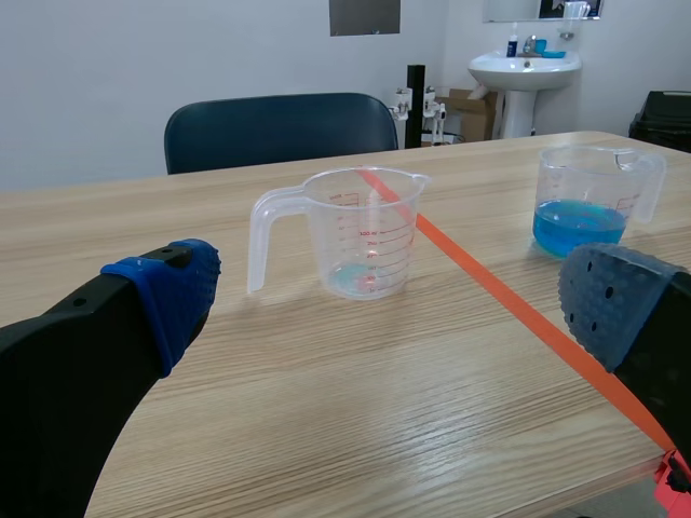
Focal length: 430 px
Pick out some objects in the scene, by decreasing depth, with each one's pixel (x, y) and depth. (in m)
- cardboard box: [477, 117], 2.547 m
- metal faucet: [529, 46], 2.365 m
- white pedestal sink: [522, 79], 2.174 m
- black case: [664, 120], 2.155 m
- dark blue chair: [248, 132], 0.775 m
- clear plastic measuring cup: [585, 194], 0.361 m
- clear plastic measuring cup: [363, 220], 0.296 m
- orange tape strip: [585, 365], 0.271 m

